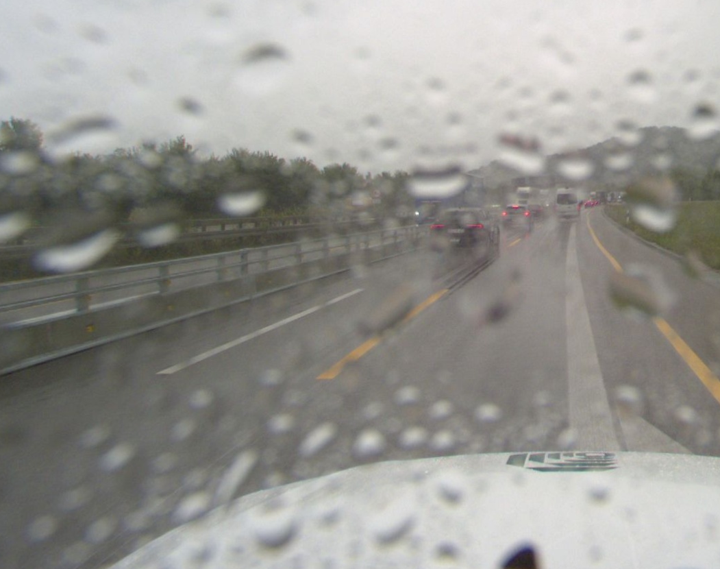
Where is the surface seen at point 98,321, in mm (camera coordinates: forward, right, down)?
(8736, -2734, 354)

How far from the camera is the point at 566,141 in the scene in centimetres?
4519

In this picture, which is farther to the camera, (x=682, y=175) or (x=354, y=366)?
(x=682, y=175)

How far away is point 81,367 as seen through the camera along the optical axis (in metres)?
8.45

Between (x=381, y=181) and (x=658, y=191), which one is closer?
(x=658, y=191)

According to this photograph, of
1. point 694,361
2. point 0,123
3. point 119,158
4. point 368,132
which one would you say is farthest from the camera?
point 119,158

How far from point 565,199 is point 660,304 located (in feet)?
127

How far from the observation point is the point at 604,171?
146 feet

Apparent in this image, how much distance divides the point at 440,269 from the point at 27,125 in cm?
4757

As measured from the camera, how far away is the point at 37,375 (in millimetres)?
7355

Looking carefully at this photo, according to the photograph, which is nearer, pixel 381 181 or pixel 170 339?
pixel 170 339

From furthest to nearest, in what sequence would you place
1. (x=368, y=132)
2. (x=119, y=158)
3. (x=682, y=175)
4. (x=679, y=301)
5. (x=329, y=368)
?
(x=119, y=158) → (x=368, y=132) → (x=682, y=175) → (x=679, y=301) → (x=329, y=368)

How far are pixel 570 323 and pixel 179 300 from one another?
532 cm

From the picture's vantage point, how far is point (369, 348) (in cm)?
749

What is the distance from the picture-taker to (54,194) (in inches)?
2234

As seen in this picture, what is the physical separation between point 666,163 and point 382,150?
20549 millimetres

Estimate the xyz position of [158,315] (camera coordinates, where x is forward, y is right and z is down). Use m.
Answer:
(11.28, -2.76, 0.38)

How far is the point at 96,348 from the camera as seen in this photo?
8.64 m

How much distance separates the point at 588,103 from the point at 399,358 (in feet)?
138

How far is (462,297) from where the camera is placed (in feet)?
62.4

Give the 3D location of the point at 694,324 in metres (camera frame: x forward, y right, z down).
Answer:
(7.40, 4.02, 0.54)

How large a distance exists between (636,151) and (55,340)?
4278cm

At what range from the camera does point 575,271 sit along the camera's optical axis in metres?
13.9
